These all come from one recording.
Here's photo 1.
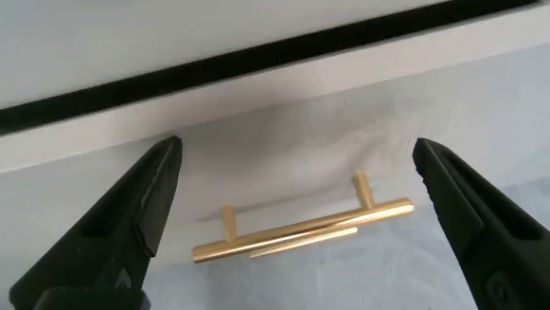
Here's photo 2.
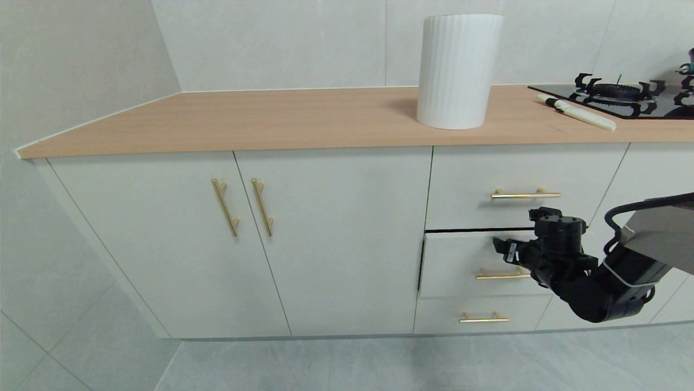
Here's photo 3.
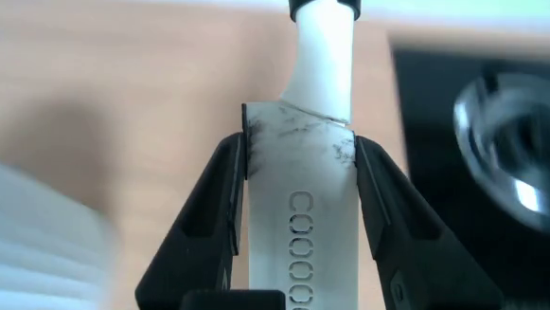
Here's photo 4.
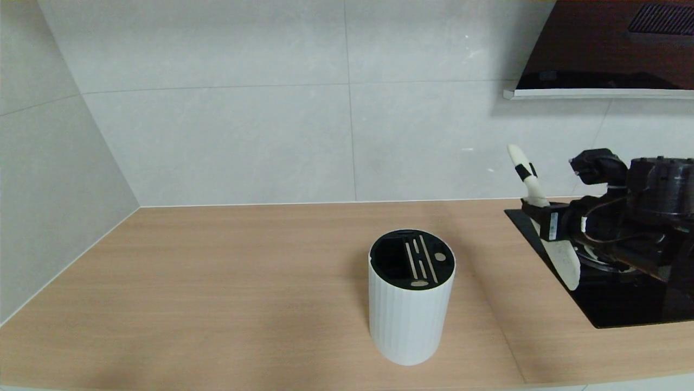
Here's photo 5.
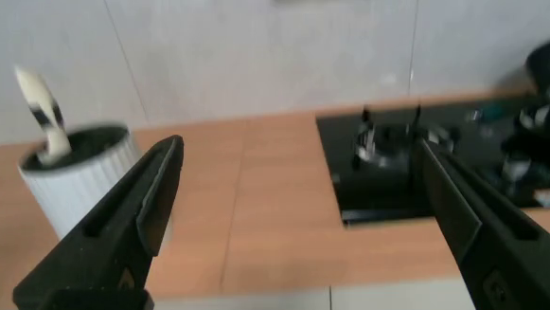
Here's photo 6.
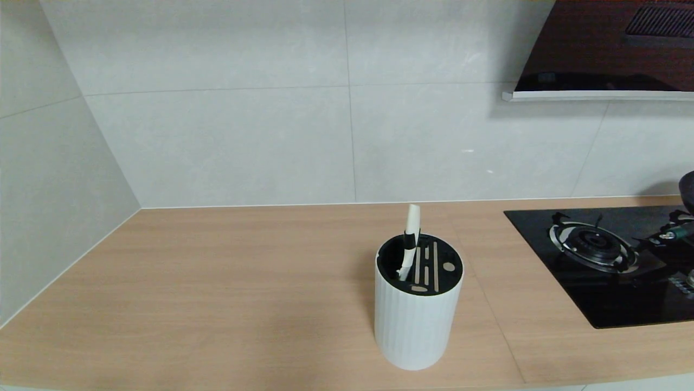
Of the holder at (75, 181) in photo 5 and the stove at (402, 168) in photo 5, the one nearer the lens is the holder.
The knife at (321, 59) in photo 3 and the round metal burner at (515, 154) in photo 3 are 394 mm apart.
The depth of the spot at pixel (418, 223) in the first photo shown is 615 mm.
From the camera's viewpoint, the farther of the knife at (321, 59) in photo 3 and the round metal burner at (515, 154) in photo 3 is the round metal burner.
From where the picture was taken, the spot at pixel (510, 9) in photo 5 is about 782 mm away.
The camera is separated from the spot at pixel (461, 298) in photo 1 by 564 mm.
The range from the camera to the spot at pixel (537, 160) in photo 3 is 382 mm.
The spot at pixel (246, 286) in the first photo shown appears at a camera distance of 630 mm.
